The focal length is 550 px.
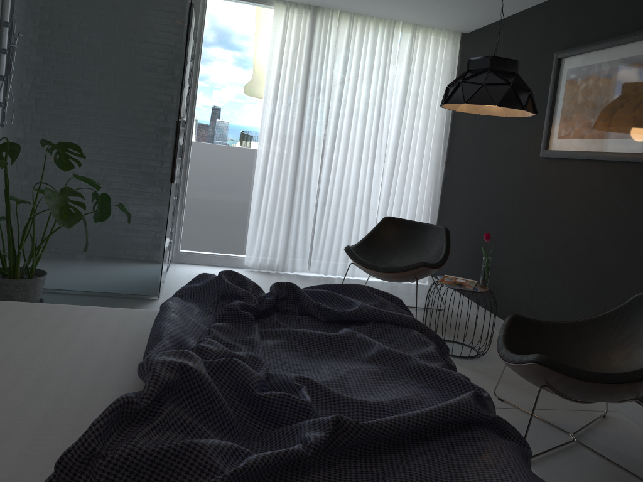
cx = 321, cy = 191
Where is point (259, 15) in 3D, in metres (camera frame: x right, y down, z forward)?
(-0.57, -1.62, 5.11)

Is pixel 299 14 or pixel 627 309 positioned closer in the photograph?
pixel 627 309

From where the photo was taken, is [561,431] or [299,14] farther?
[299,14]

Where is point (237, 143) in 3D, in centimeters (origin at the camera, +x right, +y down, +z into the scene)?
(-79, -45, 518)

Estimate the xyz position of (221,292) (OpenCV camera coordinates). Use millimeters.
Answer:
(-369, 376, 2057)

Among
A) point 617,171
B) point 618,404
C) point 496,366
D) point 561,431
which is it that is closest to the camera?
point 561,431

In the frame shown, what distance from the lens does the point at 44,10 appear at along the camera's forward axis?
11.9ft

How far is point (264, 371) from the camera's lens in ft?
5.12

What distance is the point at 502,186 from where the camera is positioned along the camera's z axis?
14.3 ft

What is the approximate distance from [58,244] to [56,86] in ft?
3.48

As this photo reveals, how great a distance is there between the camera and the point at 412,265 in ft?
13.5

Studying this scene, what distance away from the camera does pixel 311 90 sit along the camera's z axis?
5.14 metres

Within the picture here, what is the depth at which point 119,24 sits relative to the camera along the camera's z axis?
3.72 meters

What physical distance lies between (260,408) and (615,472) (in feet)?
5.90

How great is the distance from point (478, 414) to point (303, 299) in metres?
0.87

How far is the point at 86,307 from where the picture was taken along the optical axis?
7.32 feet

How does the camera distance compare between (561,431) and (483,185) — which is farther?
(483,185)

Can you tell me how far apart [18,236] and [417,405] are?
8.70 ft

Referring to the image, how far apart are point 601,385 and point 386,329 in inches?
36.6

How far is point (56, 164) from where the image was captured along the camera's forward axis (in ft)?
11.2

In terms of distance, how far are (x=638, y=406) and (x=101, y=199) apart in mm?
3251

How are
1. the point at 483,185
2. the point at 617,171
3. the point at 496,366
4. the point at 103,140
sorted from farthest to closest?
1. the point at 483,185
2. the point at 103,140
3. the point at 496,366
4. the point at 617,171

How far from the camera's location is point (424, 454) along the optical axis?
4.17ft
